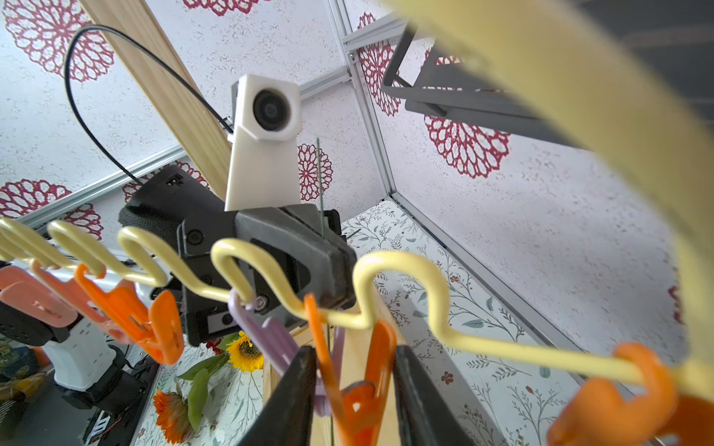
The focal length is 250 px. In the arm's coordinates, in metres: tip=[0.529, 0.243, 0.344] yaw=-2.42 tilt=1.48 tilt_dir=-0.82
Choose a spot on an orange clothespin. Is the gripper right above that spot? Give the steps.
Orange clothespin: pixel (358, 423)
Going straight down, the gripper lands: below the image
Error right in the image ≈ -0.003 m
Error up in the image ≈ -0.015 m (as if seen from straight overhead; perspective puts the point's pixel above the landing spot)
Image right, in the arm's axes = (cos(yaw), sin(yaw)) = (cos(-2.42), sin(-2.42)) = (-0.751, -0.661)
Image up, in the arm's axes = (-sin(yaw), cos(yaw)) = (0.661, -0.751)
Move = error right × image right + error up × image up = -0.003 × (-0.751, -0.661) + (-0.015) × (0.661, -0.751) = (-0.008, 0.013) m
Goal = tip + move = (0.529, 0.243) + (-0.008, 0.013) = (0.521, 0.256) m
Distance to move = √((-0.008)² + 0.013²) = 0.015 m
Lined up (within 0.02 m)? 0.015 < 0.02, so yes
